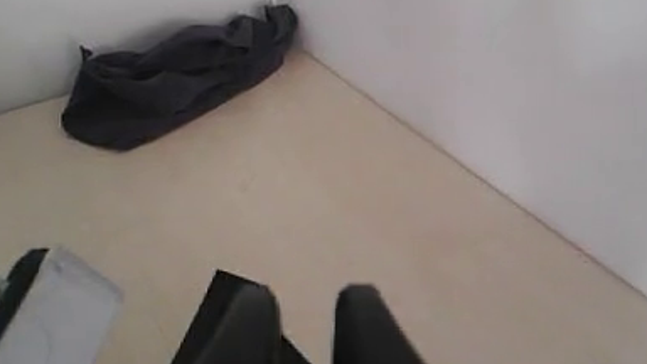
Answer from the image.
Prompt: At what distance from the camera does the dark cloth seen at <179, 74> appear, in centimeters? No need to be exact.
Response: about 77 cm

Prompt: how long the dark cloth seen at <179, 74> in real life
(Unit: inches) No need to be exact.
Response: about 9 in

